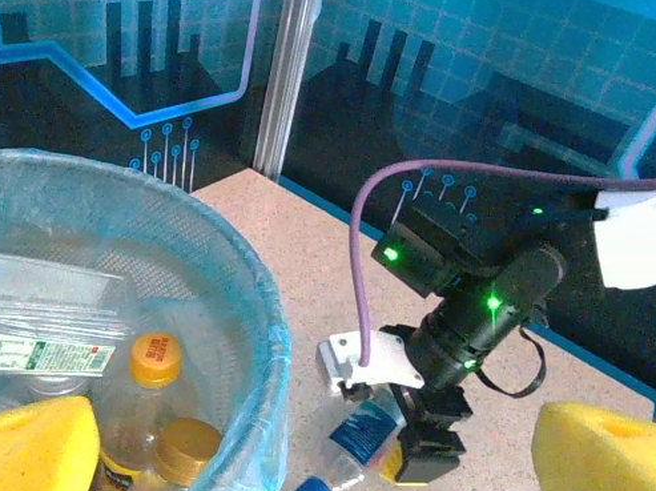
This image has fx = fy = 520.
Prompt: Judging by depth only, is the orange-capped bottle at (153, 359) nearer to the viewer than pixel (347, 198)? Yes or no?
Response: Yes

Prompt: Judging by depth only, is pixel (72, 453) nearer to the viewer than pixel (37, 382)? Yes or no?
Response: Yes

Prompt: Judging by depth only, is pixel (415, 473) nearer to the viewer than the bin at (180, 266)? Yes or no?
Response: No

Prompt: Judging by depth only, is pixel (148, 426) nearer to the viewer than pixel (375, 189)? Yes or no?
Response: Yes

Prompt: Range to pixel (59, 91) (centimeters)?
Response: ~53.9 cm

Prompt: need distance the orange-capped bottle at (153, 359) to the bin at (180, 266)
Use centimeters.
Response: ~6.1 cm

Prompt: Work out how far pixel (415, 473) is from pixel (375, 189). Use centimeters.
Response: ~49.9 cm

Prompt: From pixel (148, 426), how far is pixel (72, 453) (centimeters)?
Response: ~25.0 cm

